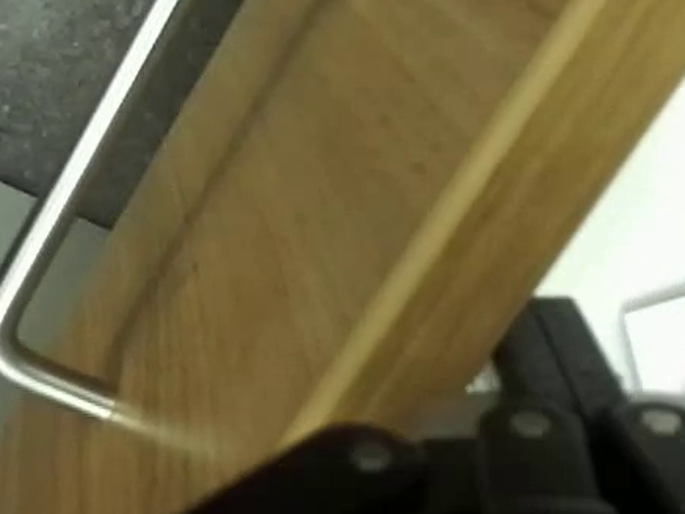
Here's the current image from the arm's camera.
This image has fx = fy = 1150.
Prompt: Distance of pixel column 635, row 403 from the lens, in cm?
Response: 13 cm

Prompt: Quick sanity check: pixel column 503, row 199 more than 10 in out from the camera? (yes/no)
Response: No

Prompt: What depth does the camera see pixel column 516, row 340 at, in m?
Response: 0.15 m

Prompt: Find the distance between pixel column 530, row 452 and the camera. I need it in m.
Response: 0.12 m

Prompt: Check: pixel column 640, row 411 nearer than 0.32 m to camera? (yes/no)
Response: Yes

